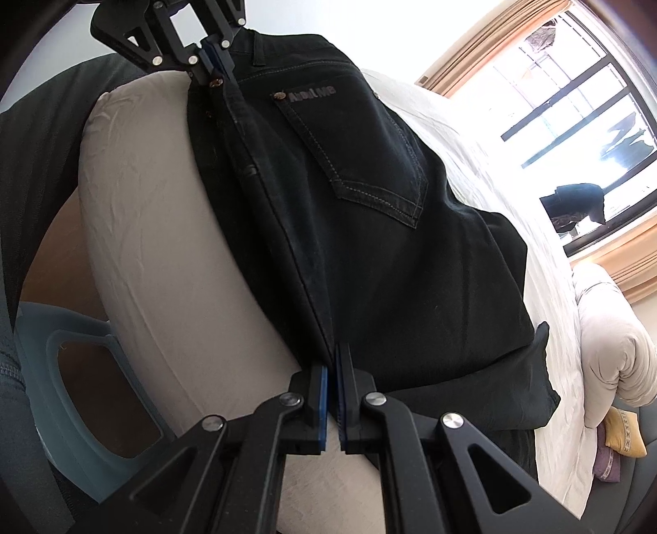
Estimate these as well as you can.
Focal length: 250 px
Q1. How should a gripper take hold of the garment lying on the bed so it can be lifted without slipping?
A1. Pinch a thick seam or hem firmly

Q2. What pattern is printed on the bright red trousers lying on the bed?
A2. The trousers on the bed are not bright red but plain black, with no printed pattern.

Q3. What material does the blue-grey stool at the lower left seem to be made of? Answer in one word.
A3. Plastic

Q4. How far away does the spot at (382, 350) sit from the point where this was shot?
A4. 0.150 metres

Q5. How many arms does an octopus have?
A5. Eight arms

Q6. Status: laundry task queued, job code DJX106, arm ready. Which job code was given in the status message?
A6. The job code given was DJX106.

Q7. camera to the white bed sheet at (156, 229) distance pls
A7. 0.127 metres

